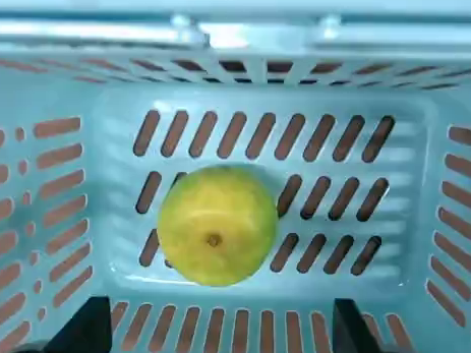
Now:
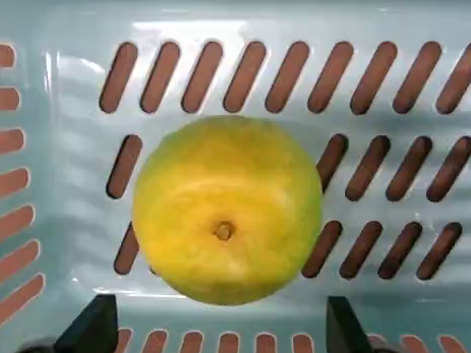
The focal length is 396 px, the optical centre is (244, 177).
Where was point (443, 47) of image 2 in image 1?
[365, 119]
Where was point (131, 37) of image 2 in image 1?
[155, 107]
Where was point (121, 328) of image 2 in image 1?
[144, 303]
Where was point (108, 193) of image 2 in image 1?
[137, 210]
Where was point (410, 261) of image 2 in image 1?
[346, 262]
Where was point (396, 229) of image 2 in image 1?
[335, 239]
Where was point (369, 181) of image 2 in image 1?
[317, 206]
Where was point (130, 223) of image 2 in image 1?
[152, 230]
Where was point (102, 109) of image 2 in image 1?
[135, 154]
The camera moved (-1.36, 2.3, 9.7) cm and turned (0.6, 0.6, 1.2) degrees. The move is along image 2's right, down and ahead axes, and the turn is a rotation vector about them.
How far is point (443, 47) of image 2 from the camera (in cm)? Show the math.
Match in image 1: (365, 119)
Lens distortion: small
Without the rotation = (365, 119) rotated by (-0.6, -0.6, -1.2) degrees = (359, 121)
Disparity in x = 359 - 443 = -84 px
Pixels from centre = 359 - 244 = 115 px
Depth = (focal length * move right - pixels from centre * move ahead) / disparity = (396 * (-1.36) - 115 * 9.7) / (-84) = (-538.56 - 1115.5) / (-84) = -1654.06 / (-84) = 19.7 cm
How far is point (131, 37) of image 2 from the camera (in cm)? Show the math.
Match in image 1: (155, 107)
Lens distortion: small
Without the rotation = (155, 107) rotated by (-0.6, -0.6, -1.2) degrees = (149, 113)
Disparity in y = 113 - 37 = 76 px
Pixels from centre = 113 - 177 = -64 px
Depth = (focal length * move down - pixels from centre * move ahead) / disparity = (396 * 2.3 - (-64) * 9.7) / 76 = (910.8 - (-620.8)) / 76 = 1531.6 / 76 = 20.2 cm
